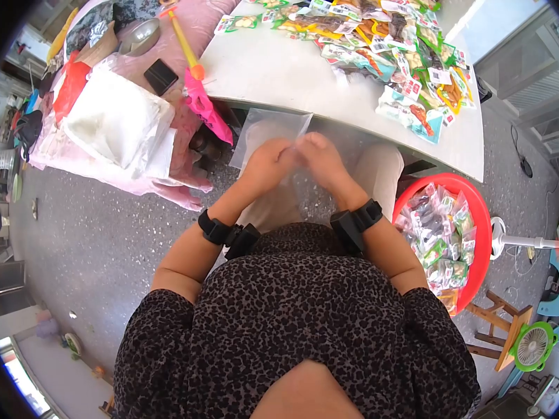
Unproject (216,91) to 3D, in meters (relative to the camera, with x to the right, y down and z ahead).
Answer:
(-0.148, -0.269, 0.422)

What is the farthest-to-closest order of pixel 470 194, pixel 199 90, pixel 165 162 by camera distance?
pixel 470 194, pixel 165 162, pixel 199 90

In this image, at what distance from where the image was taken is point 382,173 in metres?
0.421

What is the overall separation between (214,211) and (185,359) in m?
0.223

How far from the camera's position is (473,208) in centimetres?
66.7

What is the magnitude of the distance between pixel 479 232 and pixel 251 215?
1.004 meters

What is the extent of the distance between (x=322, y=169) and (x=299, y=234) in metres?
0.133

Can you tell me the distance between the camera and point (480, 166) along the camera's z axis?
1.219 feet

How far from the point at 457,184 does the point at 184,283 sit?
1029 millimetres

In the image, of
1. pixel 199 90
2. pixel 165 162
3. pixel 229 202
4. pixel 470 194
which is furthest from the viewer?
pixel 470 194

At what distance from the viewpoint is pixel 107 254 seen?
3.130 ft

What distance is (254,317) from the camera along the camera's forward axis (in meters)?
0.191

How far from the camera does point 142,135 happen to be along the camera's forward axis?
401 mm

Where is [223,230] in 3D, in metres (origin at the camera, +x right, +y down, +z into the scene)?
(-0.088, 0.033, 0.329)

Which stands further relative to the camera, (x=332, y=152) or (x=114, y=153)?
(x=114, y=153)

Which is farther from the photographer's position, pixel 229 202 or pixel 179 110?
pixel 179 110

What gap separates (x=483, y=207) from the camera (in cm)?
63.0

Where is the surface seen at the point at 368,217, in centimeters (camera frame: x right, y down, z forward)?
(14.2, 1.3, 32.1)

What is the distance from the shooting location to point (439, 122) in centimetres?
36.2

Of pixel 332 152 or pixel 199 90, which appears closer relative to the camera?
pixel 332 152

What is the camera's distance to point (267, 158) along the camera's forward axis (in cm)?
31.6

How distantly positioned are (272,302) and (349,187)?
21.4cm

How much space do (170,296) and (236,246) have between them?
0.475 feet
